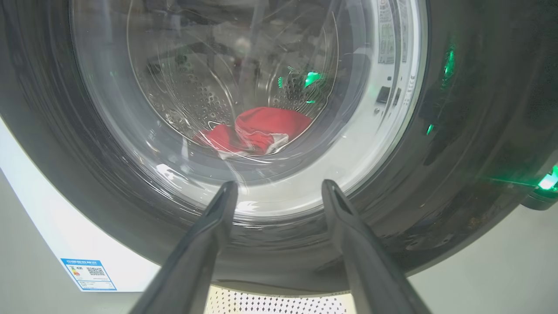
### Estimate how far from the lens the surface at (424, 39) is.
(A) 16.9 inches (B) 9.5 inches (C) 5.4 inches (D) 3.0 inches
B

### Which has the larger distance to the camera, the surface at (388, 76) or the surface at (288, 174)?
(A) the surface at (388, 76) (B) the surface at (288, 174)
B

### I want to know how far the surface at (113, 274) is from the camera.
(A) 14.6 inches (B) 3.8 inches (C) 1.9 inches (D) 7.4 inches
A

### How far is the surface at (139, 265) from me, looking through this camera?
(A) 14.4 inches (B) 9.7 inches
A

